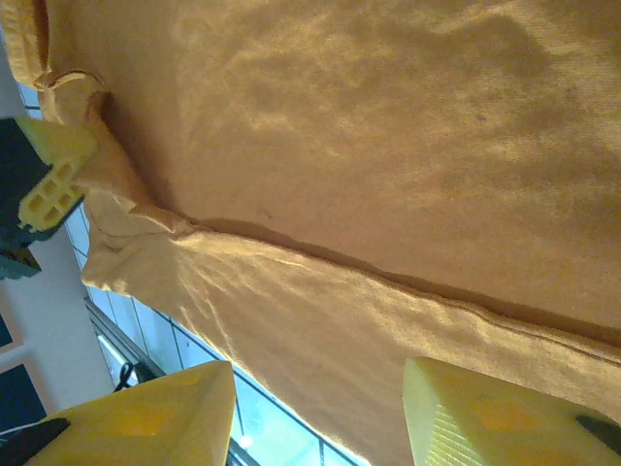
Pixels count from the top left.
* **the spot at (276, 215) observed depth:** 0.20 m
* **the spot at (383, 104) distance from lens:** 0.13 m
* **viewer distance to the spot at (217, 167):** 0.22 m
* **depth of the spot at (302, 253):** 0.19 m
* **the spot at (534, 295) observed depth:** 0.12 m
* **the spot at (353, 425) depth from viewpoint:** 0.22 m
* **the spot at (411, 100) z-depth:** 0.12 m
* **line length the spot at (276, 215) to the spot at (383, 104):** 0.09 m
